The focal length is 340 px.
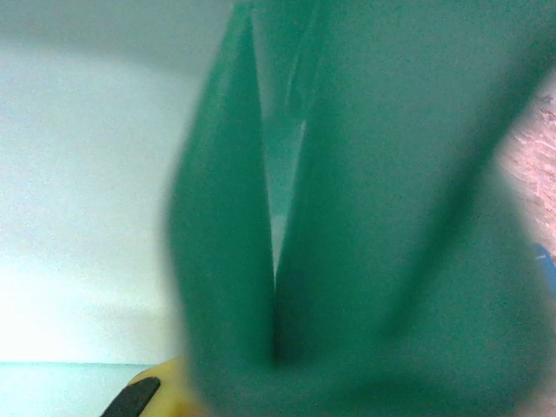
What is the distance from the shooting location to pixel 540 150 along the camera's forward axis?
1.153ft

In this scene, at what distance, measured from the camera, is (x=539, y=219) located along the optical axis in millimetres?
313

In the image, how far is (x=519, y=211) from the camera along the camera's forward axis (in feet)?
1.024

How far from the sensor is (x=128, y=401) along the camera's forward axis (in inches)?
2.24

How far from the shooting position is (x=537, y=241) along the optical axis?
0.302 meters

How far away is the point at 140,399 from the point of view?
0.057m

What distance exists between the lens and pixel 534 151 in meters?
0.348

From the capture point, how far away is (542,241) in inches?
11.96
